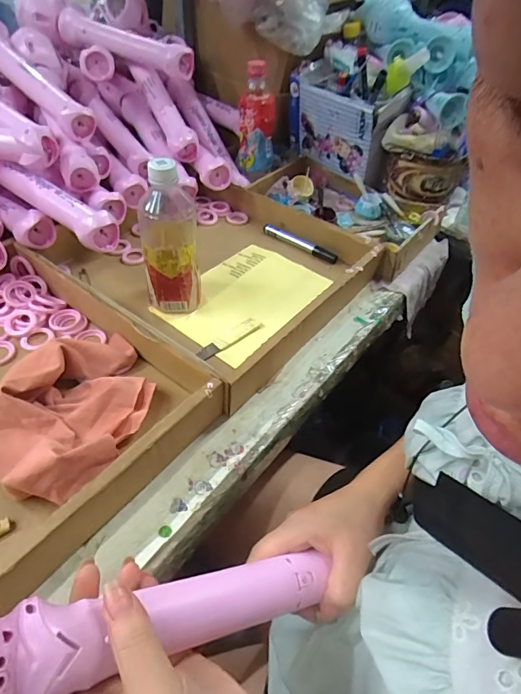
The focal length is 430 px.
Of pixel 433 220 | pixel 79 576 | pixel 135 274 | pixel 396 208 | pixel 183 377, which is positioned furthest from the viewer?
pixel 396 208

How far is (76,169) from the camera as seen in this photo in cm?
56.1

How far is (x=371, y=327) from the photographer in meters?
0.574

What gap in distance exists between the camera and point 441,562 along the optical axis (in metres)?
0.259

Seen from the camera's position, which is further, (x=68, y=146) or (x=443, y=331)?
(x=443, y=331)

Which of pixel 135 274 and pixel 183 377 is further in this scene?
pixel 135 274

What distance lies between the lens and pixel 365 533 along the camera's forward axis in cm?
32.3

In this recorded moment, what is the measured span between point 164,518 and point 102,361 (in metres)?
0.184

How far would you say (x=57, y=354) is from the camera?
0.432 m

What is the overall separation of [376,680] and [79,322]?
1.524 feet

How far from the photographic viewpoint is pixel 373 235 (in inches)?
28.65

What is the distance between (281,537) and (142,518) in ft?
0.432

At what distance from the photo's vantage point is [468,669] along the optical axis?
20.6 centimetres

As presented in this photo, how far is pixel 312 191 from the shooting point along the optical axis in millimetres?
789

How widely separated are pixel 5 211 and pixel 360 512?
1.839 feet

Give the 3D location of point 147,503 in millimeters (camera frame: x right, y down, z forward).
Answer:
(-103, 143, 392)

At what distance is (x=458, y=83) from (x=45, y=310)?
0.772m

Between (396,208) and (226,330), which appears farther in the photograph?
(396,208)

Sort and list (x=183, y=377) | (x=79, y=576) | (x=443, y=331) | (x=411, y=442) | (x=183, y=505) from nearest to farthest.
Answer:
(x=79, y=576), (x=411, y=442), (x=183, y=505), (x=183, y=377), (x=443, y=331)

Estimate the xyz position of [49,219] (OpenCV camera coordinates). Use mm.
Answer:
(-269, -163, 545)

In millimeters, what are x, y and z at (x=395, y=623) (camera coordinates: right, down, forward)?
(78, 161, 248)

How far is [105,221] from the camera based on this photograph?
0.507 m

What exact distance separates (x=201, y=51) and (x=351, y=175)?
1.274ft
